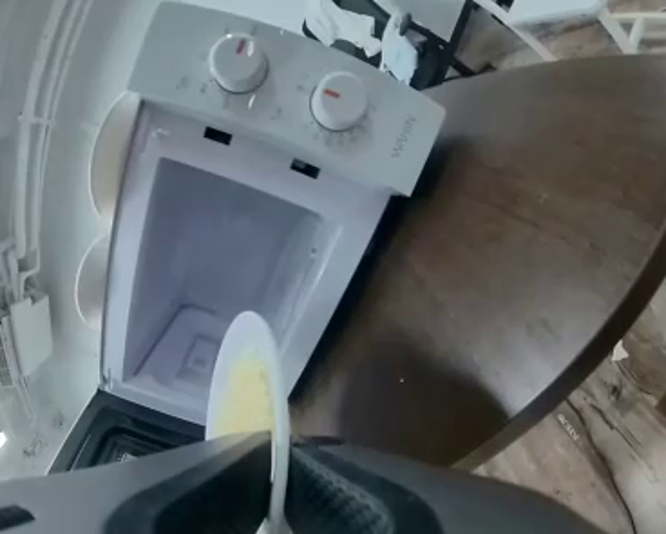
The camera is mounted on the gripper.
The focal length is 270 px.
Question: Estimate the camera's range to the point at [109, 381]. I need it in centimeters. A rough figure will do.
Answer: 25 cm

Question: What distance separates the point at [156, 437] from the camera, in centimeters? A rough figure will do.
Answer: 24 cm

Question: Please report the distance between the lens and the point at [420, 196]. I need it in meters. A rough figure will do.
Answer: 0.24 m

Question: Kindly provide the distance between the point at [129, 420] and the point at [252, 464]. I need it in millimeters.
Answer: 278 mm

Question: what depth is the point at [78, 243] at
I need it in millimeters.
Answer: 1955 mm

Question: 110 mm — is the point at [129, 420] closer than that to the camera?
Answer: no

